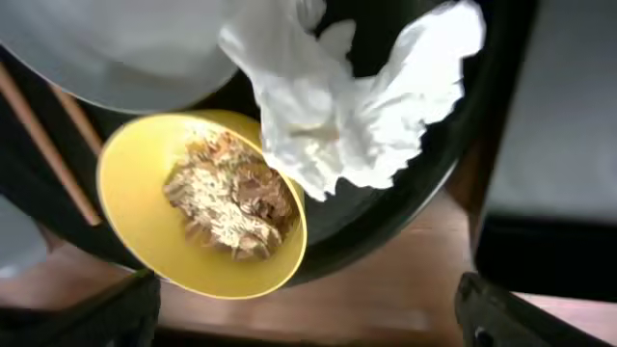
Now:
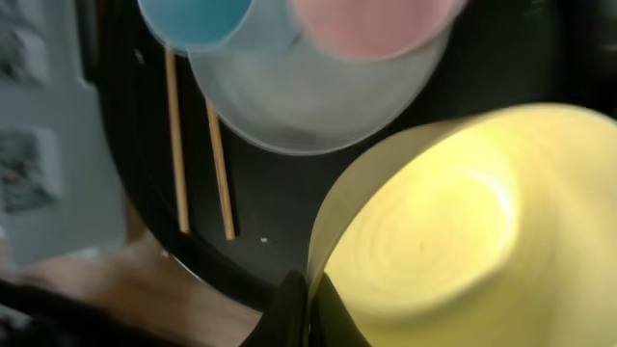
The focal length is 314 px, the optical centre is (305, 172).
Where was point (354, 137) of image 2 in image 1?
[222, 72]
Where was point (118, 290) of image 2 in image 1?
[68, 290]
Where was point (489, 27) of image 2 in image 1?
out of view
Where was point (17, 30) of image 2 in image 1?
out of view
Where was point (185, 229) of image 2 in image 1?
[94, 220]
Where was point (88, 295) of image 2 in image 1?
[42, 300]
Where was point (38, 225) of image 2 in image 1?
out of view
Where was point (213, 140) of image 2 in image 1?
[74, 114]
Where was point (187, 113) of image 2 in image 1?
[28, 87]
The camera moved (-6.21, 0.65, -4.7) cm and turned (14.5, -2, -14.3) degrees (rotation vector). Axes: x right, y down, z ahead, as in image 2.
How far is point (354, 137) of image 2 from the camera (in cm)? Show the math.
Match in image 1: (222, 72)
Lens distortion: small
Without the rotation = (222, 72) rotated by (-14.5, 2, 14.3) degrees = (254, 140)
Disparity in x = 254 − 354 = -100 px
Pixels from centre = 254 − 305 = -51 px
Depth = (focal length × move right − pixels from centre × move ahead) ÷ disparity = (314 × (-6.21) − (-51) × (-4.7)) ÷ (-100) = (-1949.94 − 239.7) ÷ (-100) = -2189.64 ÷ (-100) = 21.9 cm
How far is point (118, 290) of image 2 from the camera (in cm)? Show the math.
Match in image 1: (68, 290)
Lens distortion: small
Without the rotation = (68, 290) rotated by (-14.5, 2, 14.3) degrees = (26, 316)
Disparity in x = 26 − 118 = -92 px
Pixels from centre = 26 − 305 = -279 px
Depth = (focal length × move right − pixels from centre × move ahead) ÷ disparity = (314 × (-6.21) − (-279) × (-4.7)) ÷ (-92) = (-1949.94 − 1311.3) ÷ (-92) = -3261.24 ÷ (-92) = 35.4 cm
